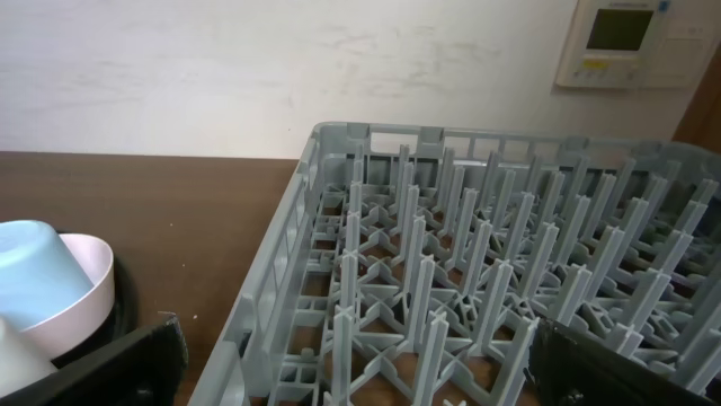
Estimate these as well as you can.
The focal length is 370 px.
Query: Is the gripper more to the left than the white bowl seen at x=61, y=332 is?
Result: No
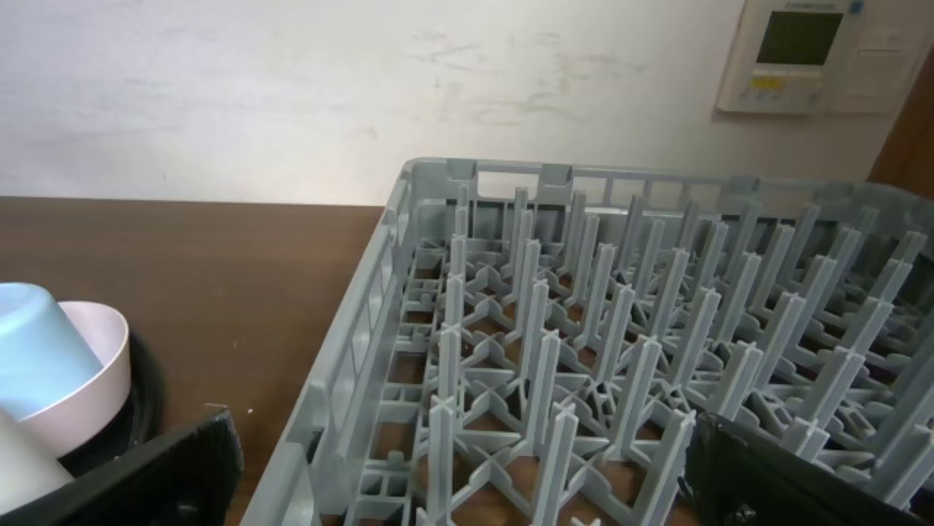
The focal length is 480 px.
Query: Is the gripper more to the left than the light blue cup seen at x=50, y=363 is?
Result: No
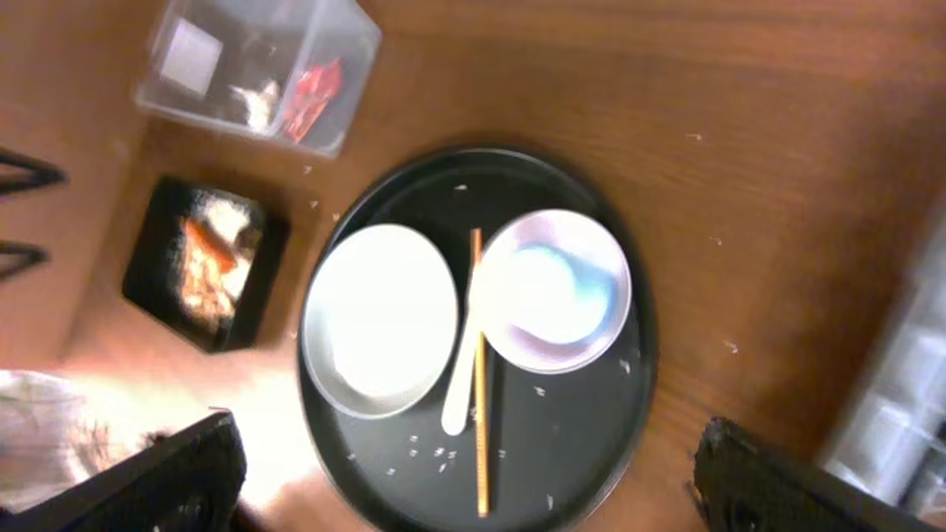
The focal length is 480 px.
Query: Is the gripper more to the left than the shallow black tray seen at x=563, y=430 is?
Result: Yes
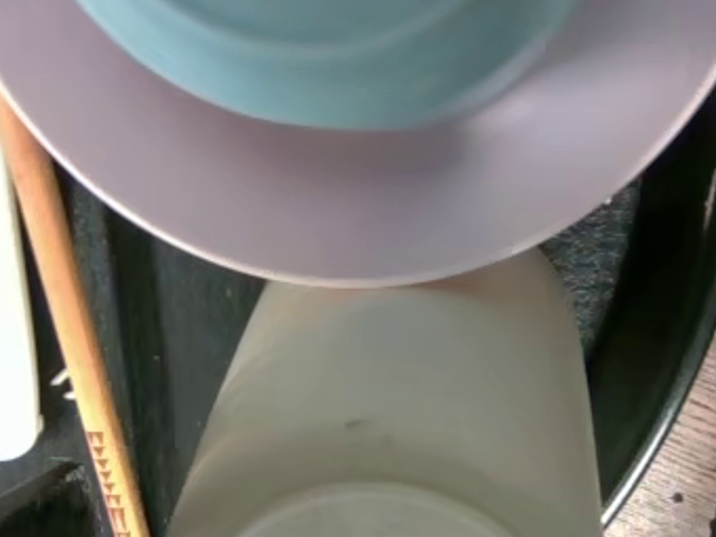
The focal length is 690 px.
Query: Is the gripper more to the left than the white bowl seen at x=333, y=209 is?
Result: No
